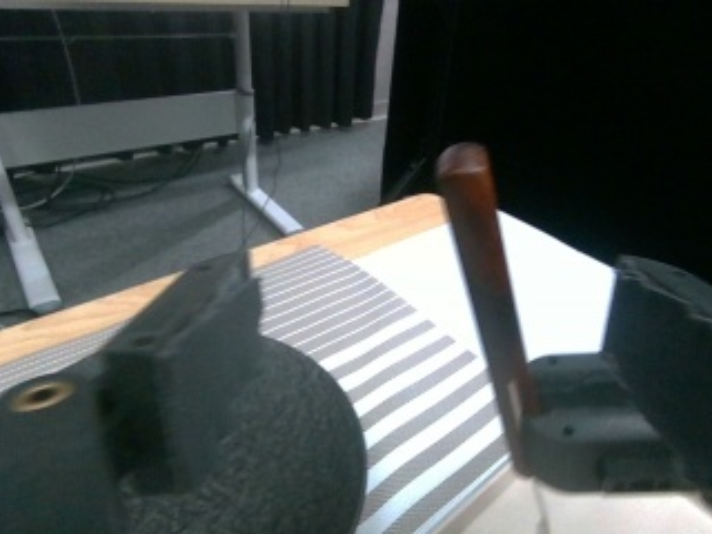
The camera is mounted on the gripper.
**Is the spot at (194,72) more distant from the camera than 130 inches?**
no

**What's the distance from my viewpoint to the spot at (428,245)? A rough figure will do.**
Its depth is about 0.51 metres.

